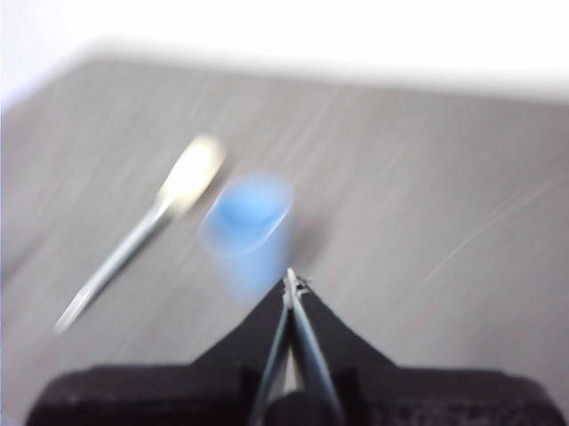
Tell me the distance from the camera to the cup at (246,226). Round it. Reply in plain English.
48 centimeters or so.

which is deeper the brush at (147,231) or the spot at (103,351)
Reply in plain English.
That would be the brush at (147,231).

Give me the depth of the spot at (32,115). Round it. Reply in plain English.
Approximately 85 centimeters.

Of the spot at (114,409) and the spot at (509,303), which has the smaller depth? Reply in plain English.
The spot at (114,409) is closest.

